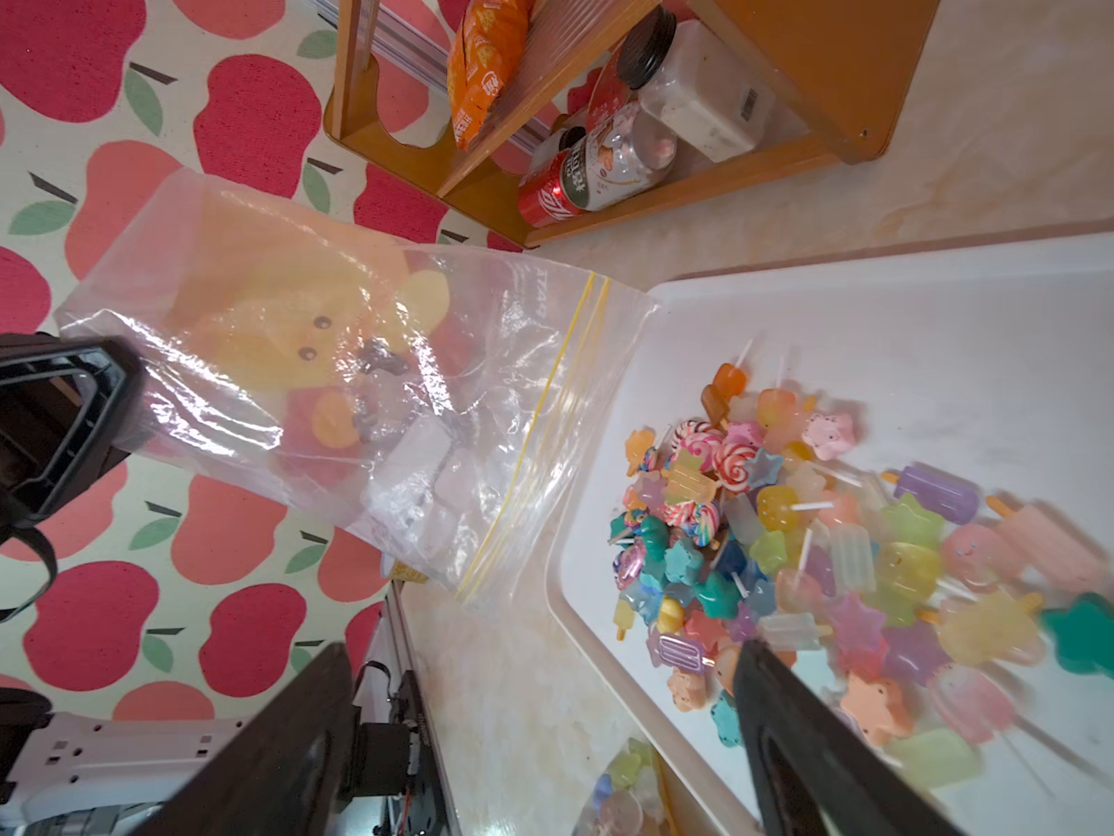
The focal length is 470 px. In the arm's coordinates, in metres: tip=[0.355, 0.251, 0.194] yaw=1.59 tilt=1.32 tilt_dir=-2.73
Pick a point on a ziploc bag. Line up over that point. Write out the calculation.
Ziploc bag: pixel (314, 308)
Going straight down, the gripper lands at: (934, 726)
Offset right in the image ~ -0.064 m
Offset up in the image ~ 0.120 m
Image right, in the arm's axes = (cos(yaw), sin(yaw)) = (cos(1.59), sin(1.59)) = (-0.019, 1.000)
Image up, in the arm's axes = (-sin(yaw), cos(yaw)) = (-1.000, -0.019)
Move = offset right * image right + offset up * image up = -0.064 * (-0.019, 1.000) + 0.120 * (-1.000, -0.019) = (-0.119, -0.066) m
Target = tip + move = (0.355, 0.251) + (-0.119, -0.066) = (0.236, 0.185) m
Length of the move = sqrt((-0.119)**2 + (-0.066)**2) = 0.136 m
Already lined up (within 0.02 m)? 0.136 >= 0.02, so no
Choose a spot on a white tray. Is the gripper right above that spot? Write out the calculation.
White tray: pixel (1019, 358)
Going straight down, the gripper lands at: (934, 726)
Offset right in the image ~ 0.081 m
Offset up in the image ~ 0.110 m
Image right, in the arm's axes = (cos(yaw), sin(yaw)) = (cos(1.59), sin(1.59)) = (-0.019, 1.000)
Image up, in the arm's axes = (-sin(yaw), cos(yaw)) = (-1.000, -0.019)
Move = offset right * image right + offset up * image up = 0.081 * (-0.019, 1.000) + 0.110 * (-1.000, -0.019) = (-0.112, 0.079) m
Target = tip + move = (0.355, 0.251) + (-0.112, 0.079) = (0.243, 0.330) m
Length of the move = sqrt((-0.112)**2 + 0.079**2) = 0.137 m
Lined up (within 0.02 m)? 0.137 >= 0.02, so no
